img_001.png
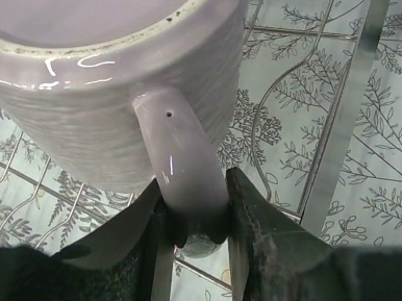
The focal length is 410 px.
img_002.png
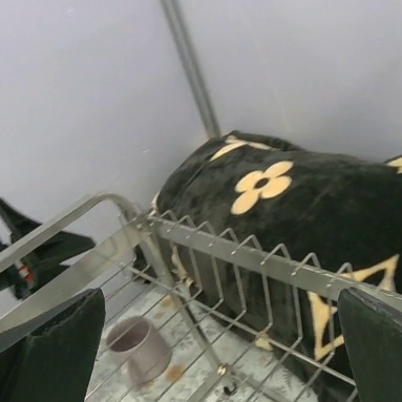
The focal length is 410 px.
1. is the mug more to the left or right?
Left.
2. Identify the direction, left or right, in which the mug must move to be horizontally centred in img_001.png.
Right.
